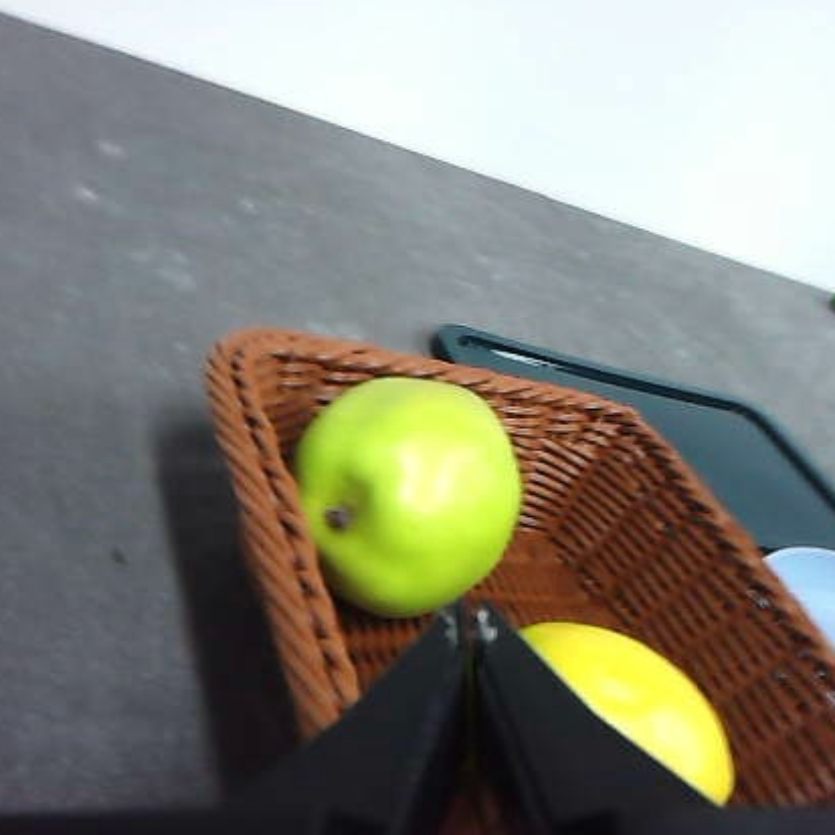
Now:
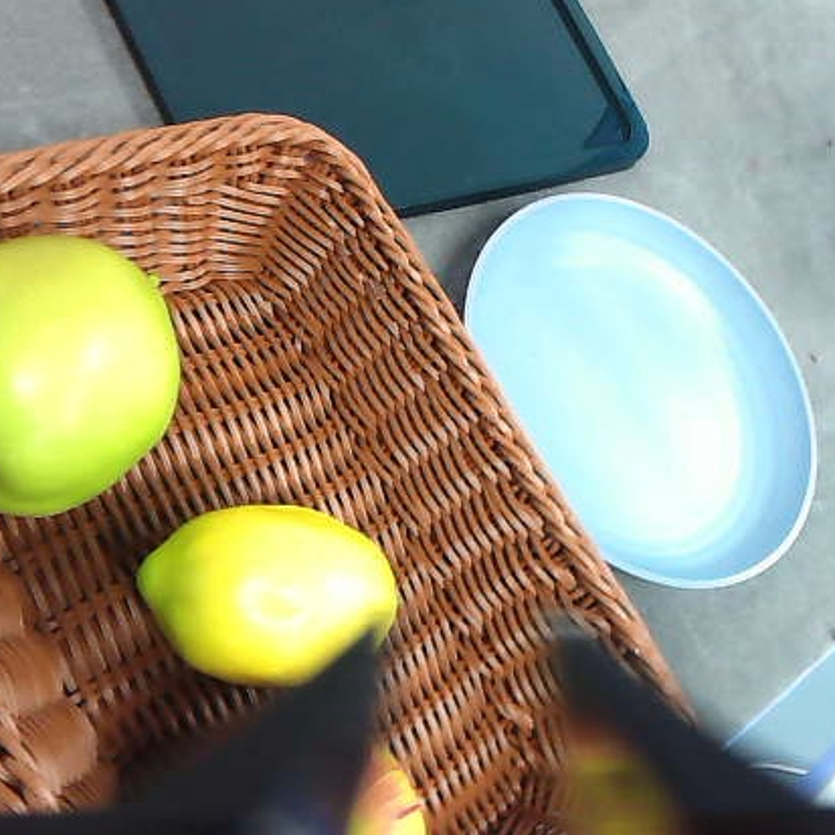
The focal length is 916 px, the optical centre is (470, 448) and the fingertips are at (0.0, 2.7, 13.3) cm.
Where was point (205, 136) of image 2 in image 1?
[536, 389]
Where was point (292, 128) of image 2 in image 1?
[606, 401]
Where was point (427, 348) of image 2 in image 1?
[733, 579]
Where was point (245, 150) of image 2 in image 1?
[567, 410]
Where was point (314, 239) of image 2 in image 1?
[614, 499]
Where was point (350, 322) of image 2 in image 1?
[646, 568]
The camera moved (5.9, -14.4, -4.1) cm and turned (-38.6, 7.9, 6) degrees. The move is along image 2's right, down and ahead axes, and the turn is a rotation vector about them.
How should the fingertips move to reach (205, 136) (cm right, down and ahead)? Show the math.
In image 1: (536, 389)
Lens distortion: small
Corrected for the turn = (536, 389) rotated by (38.6, -7.9, -6) degrees = (354, -387)
Shift in y = -387 - 136 = -523 px
Pixels from centre = -387 - 448 = -835 px
Depth = (focal length * move down - pixels from centre * move ahead) / shift = (916 * (-14.4) - (-835) * (-4.1)) / (-523) = (-13190.4 - 3423.5) / (-523) = -16613.9 / (-523) = 31.8 cm
Right of the camera = (x - centre x) * depth / focal length = (205 - 470) * 31.8 / 916 = -9.2 cm
Down from the camera = (y - centre y) * depth / focal length = (136 - 448) * 31.8 / 916 = -10.8 cm
Offset = (right, down, depth) - fingertips = (-9.2, -10.8, 31.8) - (0.0, 2.7, 13.3) = (-9.2, -13.5, 18.5) cm
Would closing now pinch that exact spot? no
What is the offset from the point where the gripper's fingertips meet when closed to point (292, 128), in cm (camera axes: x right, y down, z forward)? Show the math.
In image 1: (606, 401)
Lens distortion: small
Corrected for the turn = (606, 401) rotated by (38.6, -7.9, -6) degrees = (449, -371)
Shift in y = -371 - 128 = -499 px
Pixels from centre = -371 - 448 = -819 px
Depth = (focal length * move down - pixels from centre * move ahead) / shift = (916 * (-14.4) - (-819) * (-4.1)) / (-499) = (-13190.4 - 3357.9) / (-499) = -16548.3 / (-499) = 33.2 cm
Right of the camera = (x - centre x) * depth / focal length = (292 - 470) * 33.2 / 916 = -6.5 cm
Down from the camera = (y - centre y) * depth / focal length = (128 - 448) * 33.2 / 916 = -11.6 cm
Offset = (right, down, depth) - fingertips = (-6.5, -11.6, 33.2) - (0.0, 2.7, 13.3) = (-6.5, -14.3, 19.9) cm
Would closing now pinch that exact spot? no
